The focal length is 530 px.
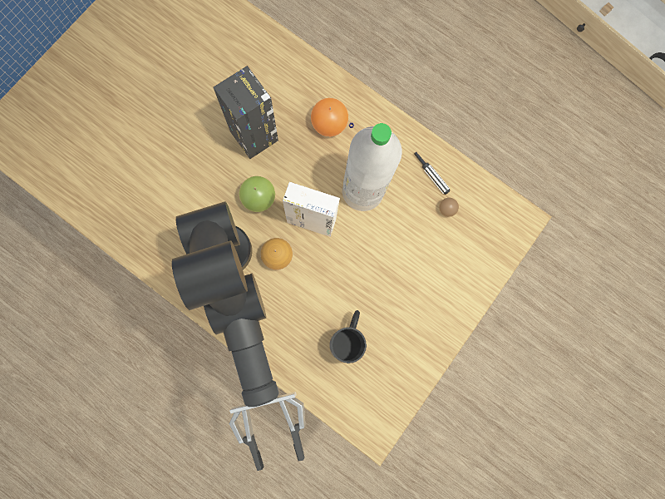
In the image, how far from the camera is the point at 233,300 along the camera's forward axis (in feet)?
2.581

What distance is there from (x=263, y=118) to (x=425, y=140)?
0.361 metres

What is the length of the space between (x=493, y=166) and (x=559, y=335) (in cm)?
64.6

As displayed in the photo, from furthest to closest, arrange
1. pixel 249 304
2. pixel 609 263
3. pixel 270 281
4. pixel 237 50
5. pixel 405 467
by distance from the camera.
pixel 609 263 → pixel 405 467 → pixel 237 50 → pixel 270 281 → pixel 249 304

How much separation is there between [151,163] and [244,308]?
0.461 meters

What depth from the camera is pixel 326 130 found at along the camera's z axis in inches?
42.62

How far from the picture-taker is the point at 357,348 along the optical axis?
105.2cm

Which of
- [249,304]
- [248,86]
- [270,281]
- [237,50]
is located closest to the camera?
[249,304]

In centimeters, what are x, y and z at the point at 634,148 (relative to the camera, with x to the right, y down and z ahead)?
(113.3, -37.9, 198.7)

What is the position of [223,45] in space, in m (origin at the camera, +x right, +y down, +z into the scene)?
(-0.240, -0.448, 1.163)

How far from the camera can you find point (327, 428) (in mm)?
1768

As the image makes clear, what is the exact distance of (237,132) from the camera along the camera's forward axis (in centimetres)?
102.6

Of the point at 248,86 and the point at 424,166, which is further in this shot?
the point at 424,166

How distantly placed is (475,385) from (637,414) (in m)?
0.567

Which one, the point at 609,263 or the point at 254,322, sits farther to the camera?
the point at 609,263

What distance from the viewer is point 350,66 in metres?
2.005

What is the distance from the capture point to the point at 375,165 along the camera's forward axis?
0.860 metres

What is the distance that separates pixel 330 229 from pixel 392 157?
0.745ft

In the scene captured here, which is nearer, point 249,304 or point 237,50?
point 249,304

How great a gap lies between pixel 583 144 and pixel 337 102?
1299 mm

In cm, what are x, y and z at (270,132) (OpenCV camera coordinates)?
(-12.4, -23.4, 106.3)

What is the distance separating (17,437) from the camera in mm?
1728

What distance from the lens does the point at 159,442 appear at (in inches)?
68.55
